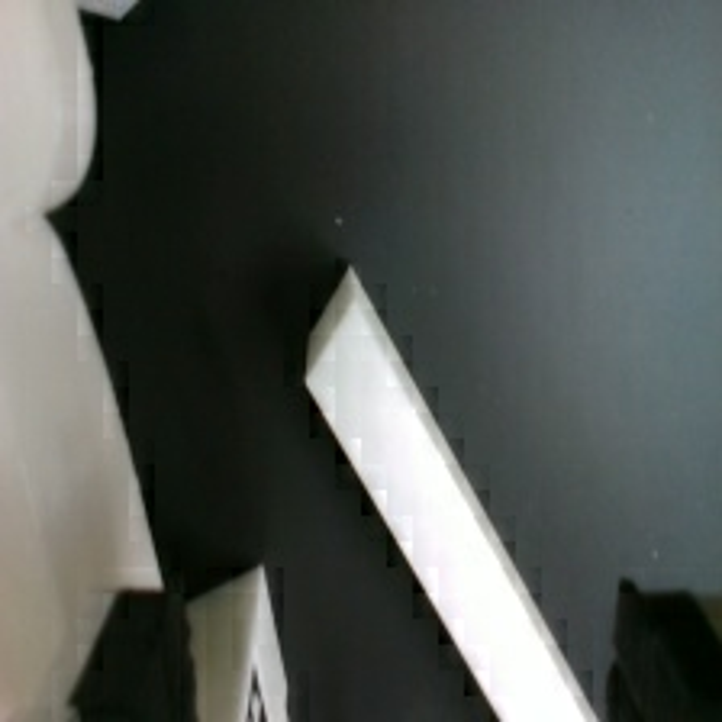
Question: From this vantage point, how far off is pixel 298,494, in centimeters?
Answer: ~18.3 centimeters

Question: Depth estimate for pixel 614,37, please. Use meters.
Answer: ~0.168 meters

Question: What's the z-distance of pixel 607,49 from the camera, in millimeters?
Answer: ~168 millimeters

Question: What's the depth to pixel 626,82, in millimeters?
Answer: ~170 millimeters

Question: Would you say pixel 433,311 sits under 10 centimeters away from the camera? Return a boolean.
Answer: false

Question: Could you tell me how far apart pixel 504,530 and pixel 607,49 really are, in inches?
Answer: ~3.9 inches

